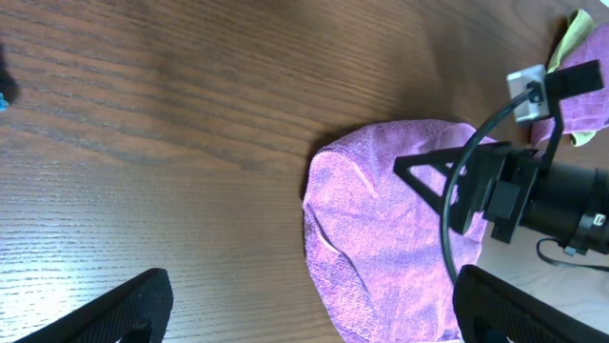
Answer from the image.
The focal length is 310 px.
- distance from camera to the spot at <403, 113>? Use millimetres. Tell me briefly.
- Looks like 348 millimeters.
- Is the spot at <501, 205> set back farther from the camera than the spot at <270, 124>?
- No
- Pick the farther one: the spot at <325, 182> or the spot at <494, 253>. Answer in a sentence.
- My answer is the spot at <494, 253>.
- Which of the spot at <384, 145> and the spot at <205, 225> is at the front, depth-wise? Tell me briefly.
- The spot at <205, 225>, I think.
- Please estimate how far the spot at <501, 205> lies from the spot at <403, 113>. Use millimetres. Answer in a sentence.
- I get 162 millimeters.
